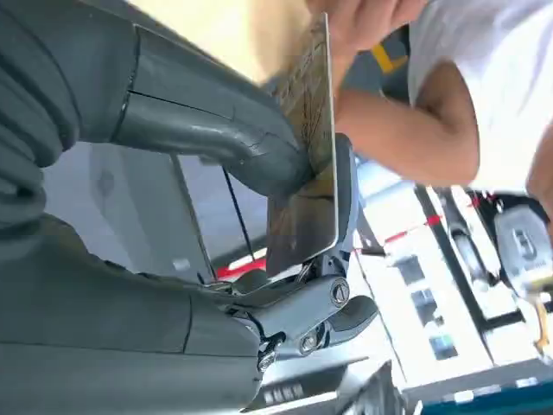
lens-to-surface at 467,231 distance (cm)	174.6
the surface at 466,62 depth (from camera) (cm)	59.6
the surface at 357,115 z distance from camera (cm)	55.6
nearest pick (the surface at 266,70, the surface at 246,23)	surface at 246,23
